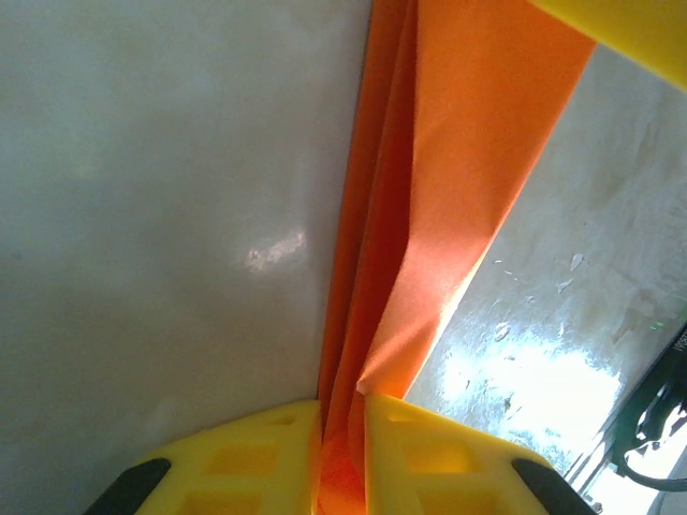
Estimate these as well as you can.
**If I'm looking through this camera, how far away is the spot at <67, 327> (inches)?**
Approx. 2.2 inches.

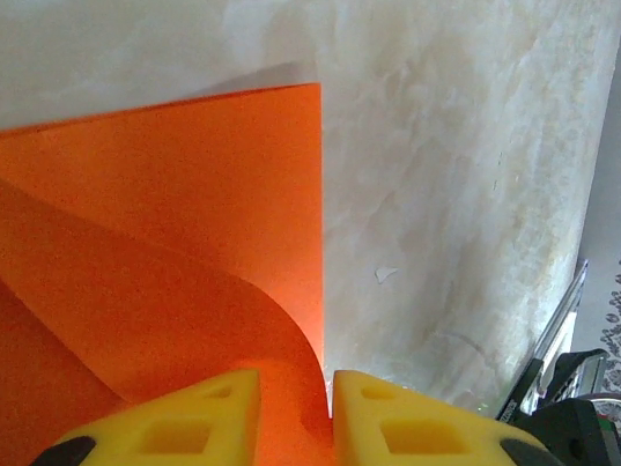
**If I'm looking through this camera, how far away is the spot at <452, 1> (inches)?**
Approx. 6.6 inches.

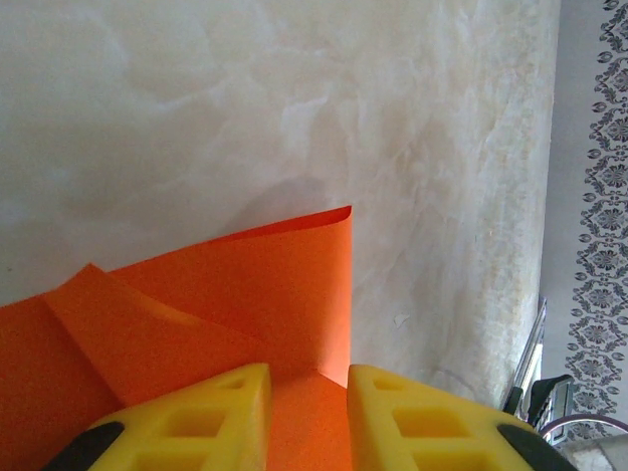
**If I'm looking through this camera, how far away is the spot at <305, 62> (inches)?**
Approx. 4.2 inches.

